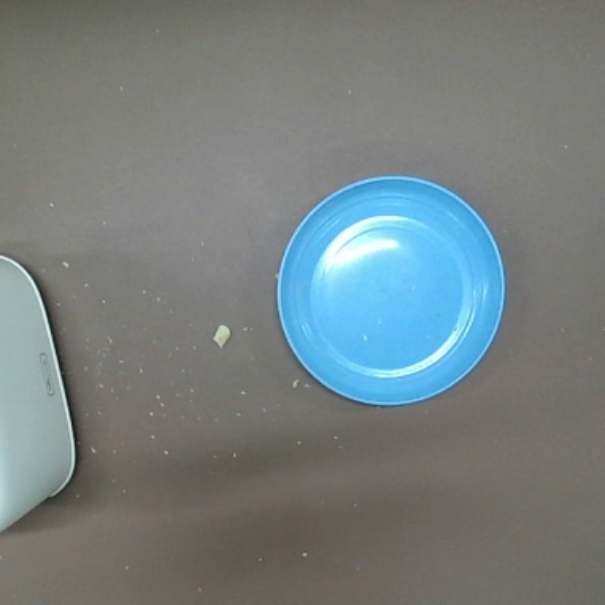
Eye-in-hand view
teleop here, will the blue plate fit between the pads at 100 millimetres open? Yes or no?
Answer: no
